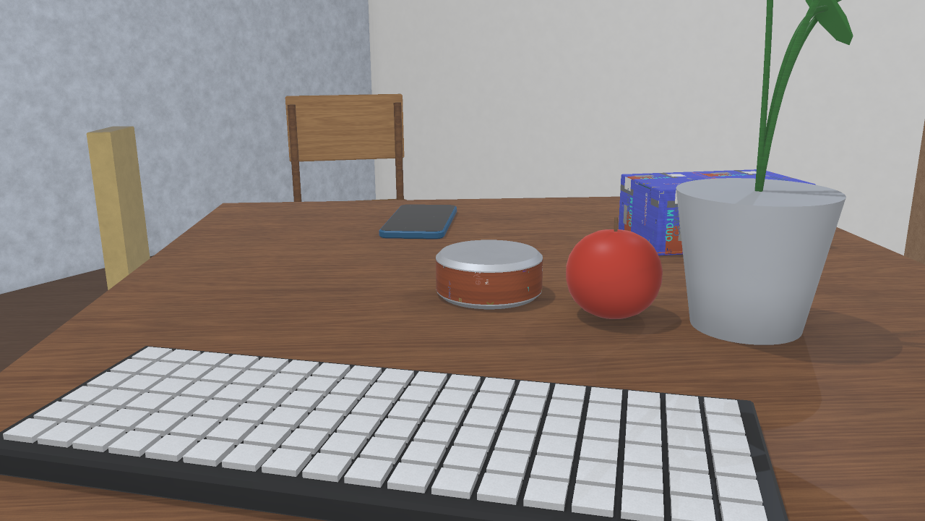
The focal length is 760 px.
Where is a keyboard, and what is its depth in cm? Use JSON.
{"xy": [395, 443], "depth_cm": 34.4}
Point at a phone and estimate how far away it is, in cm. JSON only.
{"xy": [419, 221], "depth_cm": 83.2}
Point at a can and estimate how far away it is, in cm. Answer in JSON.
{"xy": [489, 273], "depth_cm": 56.2}
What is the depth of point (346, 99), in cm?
274.1
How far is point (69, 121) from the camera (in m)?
3.429
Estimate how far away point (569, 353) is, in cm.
48.9
